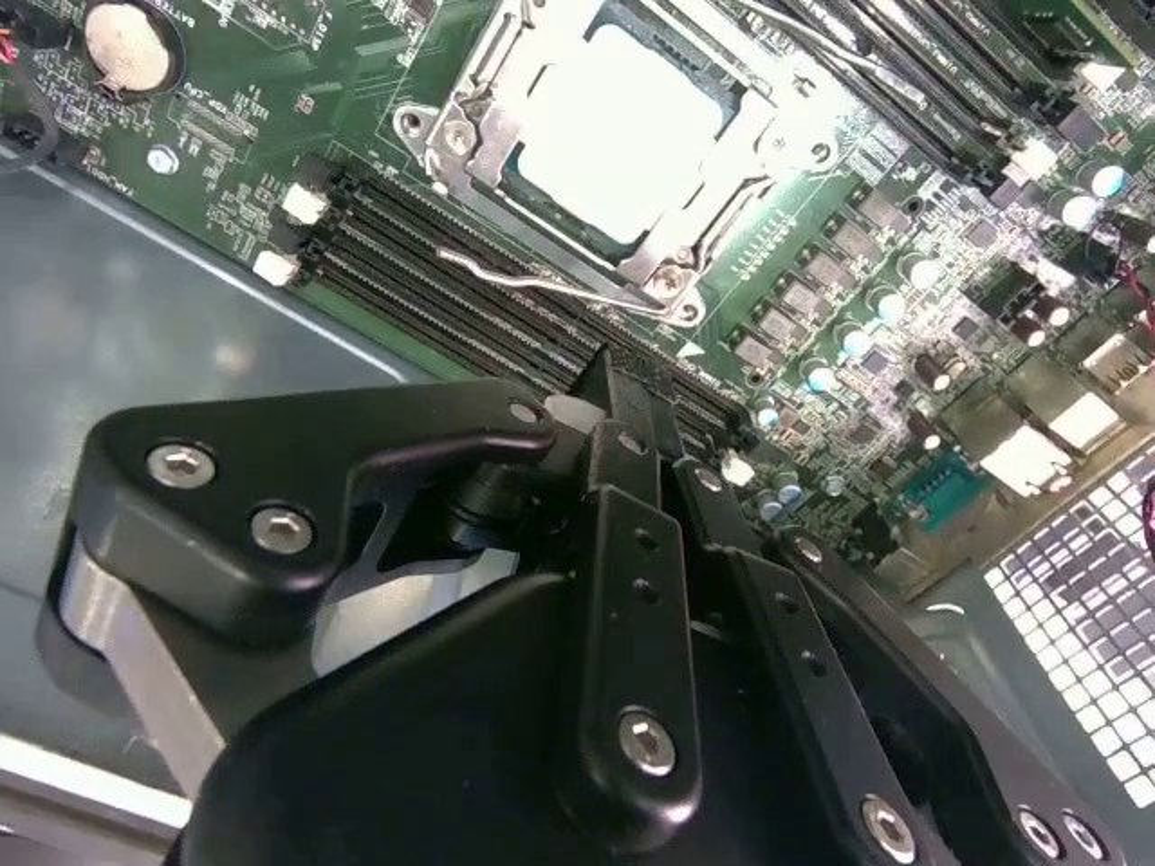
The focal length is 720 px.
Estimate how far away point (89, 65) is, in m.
0.18
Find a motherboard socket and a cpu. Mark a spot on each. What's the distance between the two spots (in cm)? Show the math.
Motherboard socket: pixel (473, 136), depth ≈ 18.7 cm
Cpu: pixel (614, 118), depth ≈ 18.2 cm
Gap across the image ≈ 3.7 cm
Depth gap = 18.7 - 18.2 = 0.5 cm
Distance = √(gap across the image² + depth gap²) = √(3.7² + 0.5²) = 3.7 cm
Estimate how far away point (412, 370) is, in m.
0.23
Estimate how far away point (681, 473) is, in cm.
13.0
